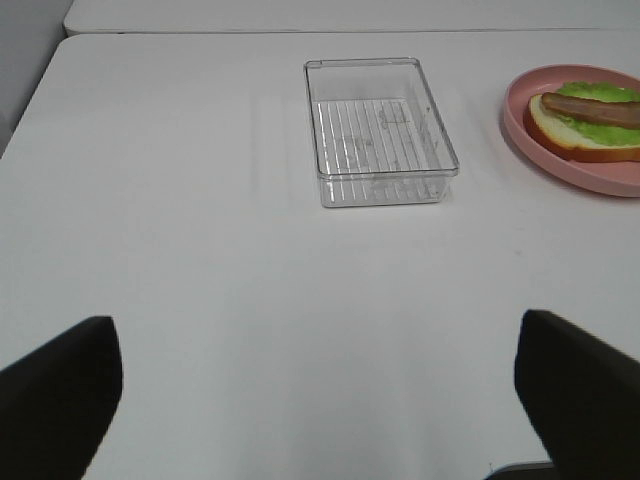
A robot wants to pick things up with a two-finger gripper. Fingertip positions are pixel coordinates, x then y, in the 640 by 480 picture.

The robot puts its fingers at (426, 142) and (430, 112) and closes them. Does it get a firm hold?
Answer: No

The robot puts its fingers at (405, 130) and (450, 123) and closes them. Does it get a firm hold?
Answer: Yes

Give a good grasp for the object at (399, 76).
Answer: [[410, 131], [447, 125]]

